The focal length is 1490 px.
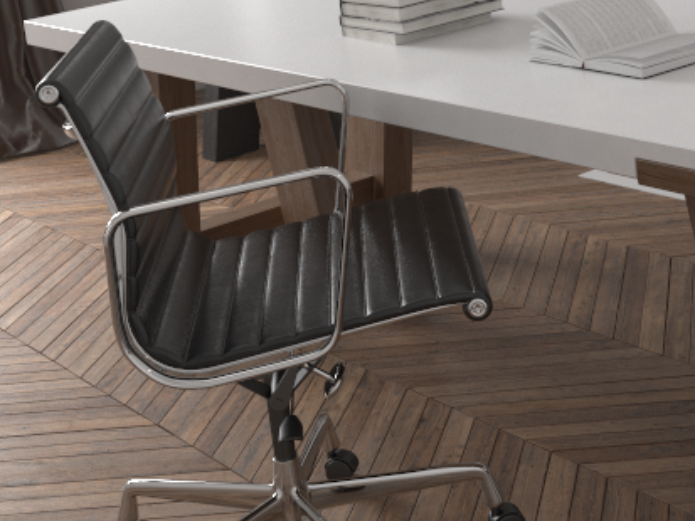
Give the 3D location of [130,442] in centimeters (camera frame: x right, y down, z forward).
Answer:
(-44, 36, 310)

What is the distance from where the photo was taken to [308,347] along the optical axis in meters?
2.14

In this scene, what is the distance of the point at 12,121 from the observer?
5.55 m

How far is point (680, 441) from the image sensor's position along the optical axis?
2803 mm

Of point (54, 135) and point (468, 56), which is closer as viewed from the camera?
point (468, 56)

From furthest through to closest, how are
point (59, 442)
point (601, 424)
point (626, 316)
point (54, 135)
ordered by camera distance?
1. point (54, 135)
2. point (626, 316)
3. point (59, 442)
4. point (601, 424)

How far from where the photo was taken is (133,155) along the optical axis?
7.20ft

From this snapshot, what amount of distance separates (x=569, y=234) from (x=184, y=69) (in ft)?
4.35

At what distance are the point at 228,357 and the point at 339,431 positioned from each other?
3.09 ft

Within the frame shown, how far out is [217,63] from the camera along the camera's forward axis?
2.93m

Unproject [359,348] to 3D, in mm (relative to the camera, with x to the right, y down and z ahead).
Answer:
(27, 194, 3402)

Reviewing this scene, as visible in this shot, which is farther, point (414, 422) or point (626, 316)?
point (626, 316)

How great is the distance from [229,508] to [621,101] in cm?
109

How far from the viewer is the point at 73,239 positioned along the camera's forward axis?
445cm

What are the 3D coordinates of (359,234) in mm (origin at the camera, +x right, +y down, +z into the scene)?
(19, -43, 2451)

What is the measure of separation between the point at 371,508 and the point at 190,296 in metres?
0.61

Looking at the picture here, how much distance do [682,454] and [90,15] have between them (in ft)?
5.86

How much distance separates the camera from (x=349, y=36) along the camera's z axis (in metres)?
2.96

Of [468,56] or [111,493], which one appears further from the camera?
[111,493]

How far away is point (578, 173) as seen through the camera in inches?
175

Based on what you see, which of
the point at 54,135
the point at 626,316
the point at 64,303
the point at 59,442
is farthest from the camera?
the point at 54,135

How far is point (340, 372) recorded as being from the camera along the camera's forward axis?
219cm

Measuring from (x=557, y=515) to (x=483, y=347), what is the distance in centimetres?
75
